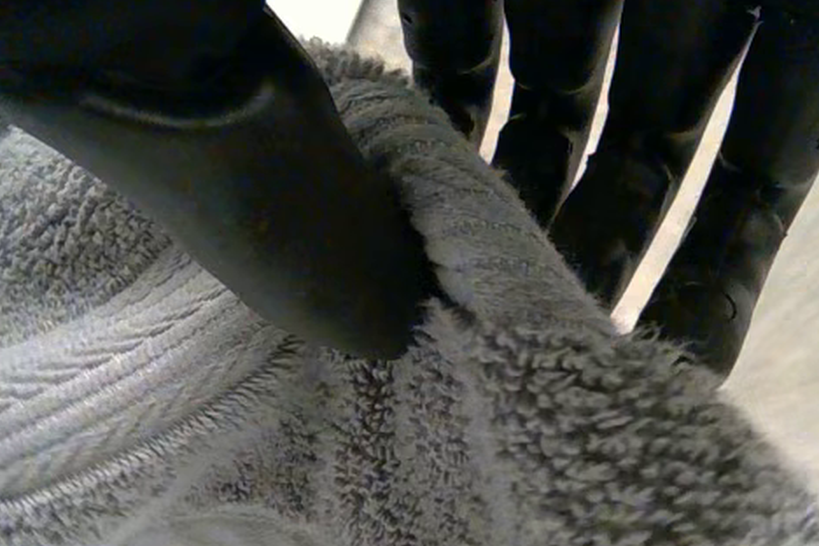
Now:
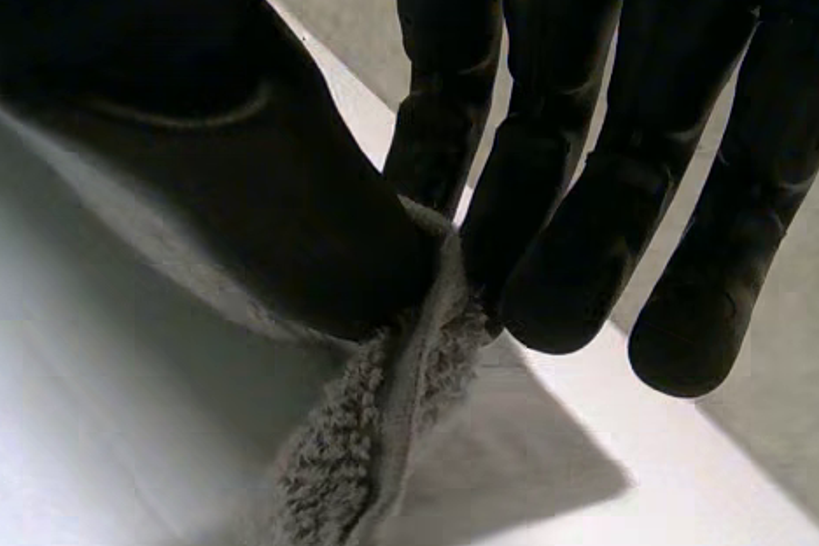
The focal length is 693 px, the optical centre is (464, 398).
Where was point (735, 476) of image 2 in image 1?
out of view
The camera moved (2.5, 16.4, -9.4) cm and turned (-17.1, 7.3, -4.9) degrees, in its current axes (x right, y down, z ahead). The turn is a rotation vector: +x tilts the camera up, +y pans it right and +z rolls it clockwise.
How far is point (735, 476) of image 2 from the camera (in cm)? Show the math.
Same point in image 1: out of view, so can't triangulate
Depth by eye ≈ 62.0 cm
